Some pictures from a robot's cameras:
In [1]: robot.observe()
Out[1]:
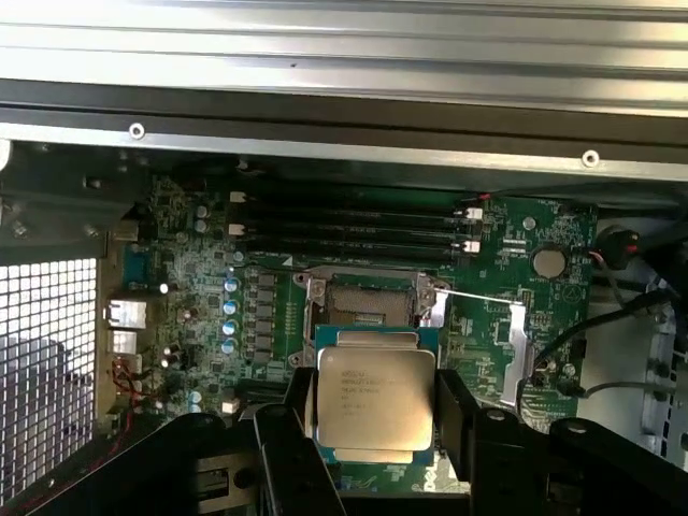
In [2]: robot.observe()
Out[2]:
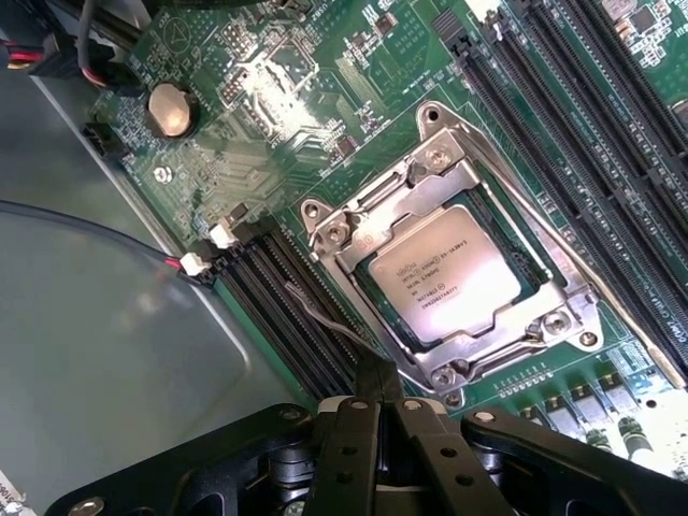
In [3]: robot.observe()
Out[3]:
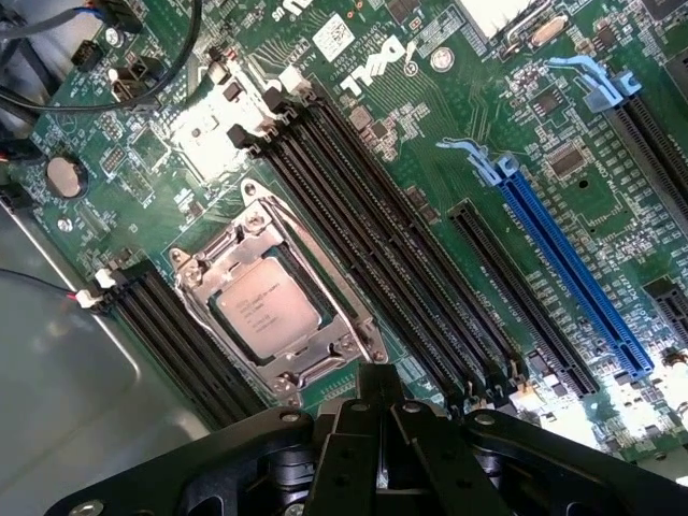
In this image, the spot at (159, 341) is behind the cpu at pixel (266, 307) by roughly 3.3 centimeters.
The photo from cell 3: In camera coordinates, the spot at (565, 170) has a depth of 15.1 centimeters.
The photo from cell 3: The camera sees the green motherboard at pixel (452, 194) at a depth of 16.5 centimeters.
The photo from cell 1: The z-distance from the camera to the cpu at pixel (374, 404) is 14.3 centimeters.
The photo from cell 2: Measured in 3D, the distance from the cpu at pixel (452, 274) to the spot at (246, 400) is 10.1 centimeters.
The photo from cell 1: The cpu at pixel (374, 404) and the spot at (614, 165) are 10.7 centimeters apart.
